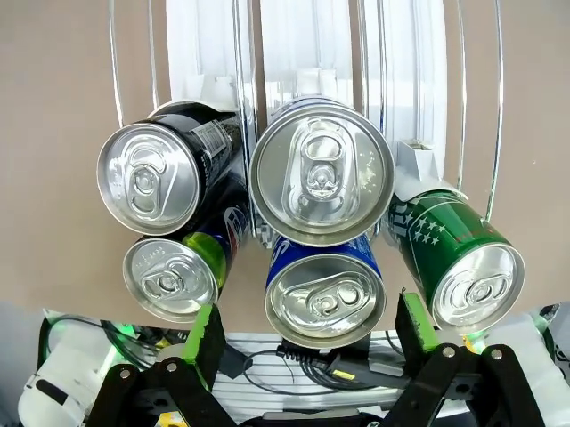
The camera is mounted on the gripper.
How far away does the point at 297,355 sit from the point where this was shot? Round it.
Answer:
48 cm
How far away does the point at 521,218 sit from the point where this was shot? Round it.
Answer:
26 cm
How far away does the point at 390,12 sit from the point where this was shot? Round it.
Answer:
20 cm
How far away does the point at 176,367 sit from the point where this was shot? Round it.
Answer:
10 cm
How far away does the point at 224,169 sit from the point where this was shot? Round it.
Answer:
18 cm
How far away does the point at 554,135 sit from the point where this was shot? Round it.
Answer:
22 cm
